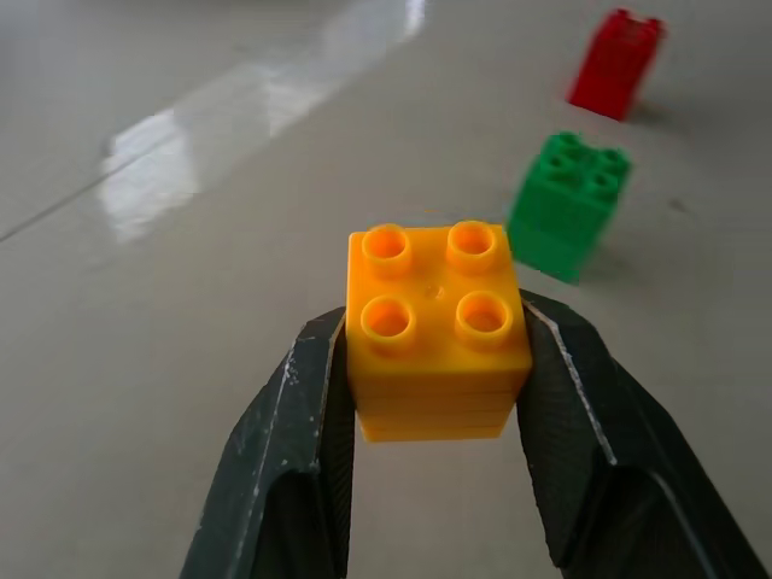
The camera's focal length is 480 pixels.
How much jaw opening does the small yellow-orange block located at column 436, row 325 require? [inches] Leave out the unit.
1.2

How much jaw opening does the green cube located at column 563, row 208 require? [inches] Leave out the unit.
1.2

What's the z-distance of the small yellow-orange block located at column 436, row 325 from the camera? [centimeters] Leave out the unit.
8.5

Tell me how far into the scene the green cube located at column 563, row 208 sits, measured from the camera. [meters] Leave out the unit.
0.157

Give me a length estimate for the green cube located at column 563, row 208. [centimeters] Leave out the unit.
4.6

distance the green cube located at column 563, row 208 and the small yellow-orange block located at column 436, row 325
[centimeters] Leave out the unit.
9.4

